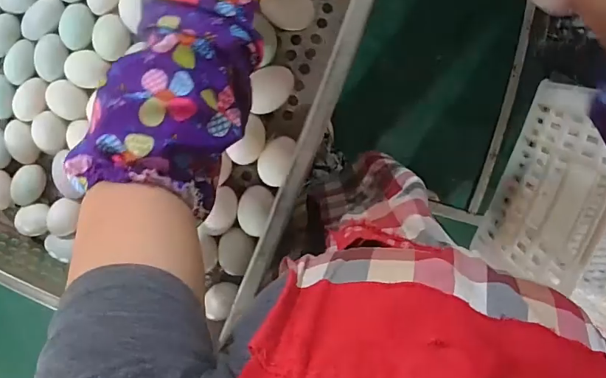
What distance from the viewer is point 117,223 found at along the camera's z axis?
254 mm

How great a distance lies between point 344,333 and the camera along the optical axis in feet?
0.747

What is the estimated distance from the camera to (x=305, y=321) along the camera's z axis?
0.232 meters

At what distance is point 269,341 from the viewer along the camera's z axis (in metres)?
0.212

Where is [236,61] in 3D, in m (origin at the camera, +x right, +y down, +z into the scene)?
(-0.050, -0.099, 0.339)

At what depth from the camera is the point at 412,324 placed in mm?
235

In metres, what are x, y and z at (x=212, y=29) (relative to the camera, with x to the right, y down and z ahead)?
(-0.064, -0.118, 0.316)

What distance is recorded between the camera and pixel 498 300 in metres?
0.264

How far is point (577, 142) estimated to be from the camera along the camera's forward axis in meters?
0.511

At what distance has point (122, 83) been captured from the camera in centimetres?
30.4

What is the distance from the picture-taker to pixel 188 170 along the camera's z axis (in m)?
0.318
